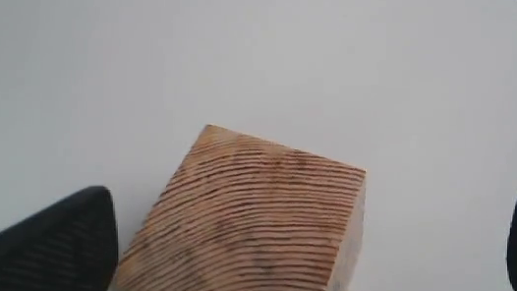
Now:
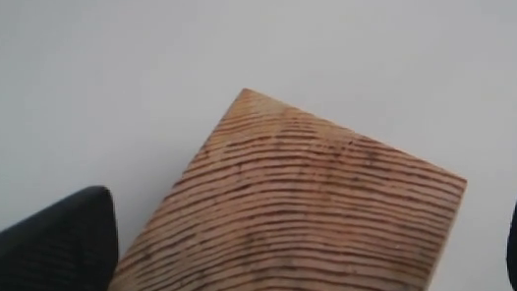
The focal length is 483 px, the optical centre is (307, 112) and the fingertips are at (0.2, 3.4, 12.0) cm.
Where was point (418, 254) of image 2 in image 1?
[336, 219]
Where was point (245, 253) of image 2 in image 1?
[218, 234]
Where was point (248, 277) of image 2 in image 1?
[222, 249]
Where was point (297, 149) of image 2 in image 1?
[249, 162]
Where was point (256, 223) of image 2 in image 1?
[224, 214]
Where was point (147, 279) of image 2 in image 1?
[148, 261]
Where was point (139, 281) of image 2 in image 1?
[141, 263]
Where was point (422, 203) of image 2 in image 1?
[337, 188]
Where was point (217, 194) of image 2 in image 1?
[194, 197]
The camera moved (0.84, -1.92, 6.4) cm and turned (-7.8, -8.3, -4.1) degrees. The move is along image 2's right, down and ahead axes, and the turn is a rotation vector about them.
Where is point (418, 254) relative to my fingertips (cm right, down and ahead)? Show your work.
In image 1: (336, 219)
Lens distortion: small
Without the rotation = (336, 219) rotated by (7.8, 8.3, 4.1) degrees = (401, 157)
Disparity in y = 157 - 254 = -97 px
Pixels from centre = 157 - 112 = 45 px
Depth = (focal length * move down - pixels from centre * move ahead) / disparity = (483 * (-1.92) - 45 * 6.4) / (-97) = (-927.36 - 288) / (-97) = -1215.36 / (-97) = 12.5 cm
Right of the camera = (x - centre x) * depth / focal length = (418 - 307) * 12.5 / 483 = 2.9 cm
Down from the camera = (y - centre y) * depth / focal length = (254 - 112) * 12.5 / 483 = 3.7 cm
From the fingertips = (right, down, depth) - fingertips = (2.9, 3.7, 12.5) - (0.2, 3.4, 12.0) = (2.7, 0.3, 0.5) cm
Between the fingers? maybe
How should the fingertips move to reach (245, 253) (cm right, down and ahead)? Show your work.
In image 1: (218, 234)
Lens distortion: small
Without the rotation = (218, 234) rotated by (7.8, 8.3, 4.1) degrees = (284, 161)
Disparity in y = 161 - 253 = -92 px
Pixels from centre = 161 - 112 = 49 px
Depth = (focal length * move down - pixels from centre * move ahead) / disparity = (483 * (-1.92) - 49 * 6.4) / (-92) = (-927.36 - 313.6) / (-92) = -1240.96 / (-92) = 13.5 cm
Right of the camera = (x - centre x) * depth / focal length = (245 - 307) * 13.5 / 483 = -1.7 cm
Down from the camera = (y - centre y) * depth / focal length = (253 - 112) * 13.5 / 483 = 3.9 cm
From the fingertips = (right, down, depth) - fingertips = (-1.7, 3.9, 13.5) - (0.2, 3.4, 12.0) = (-1.9, 0.5, 1.5) cm
Between the fingers? maybe
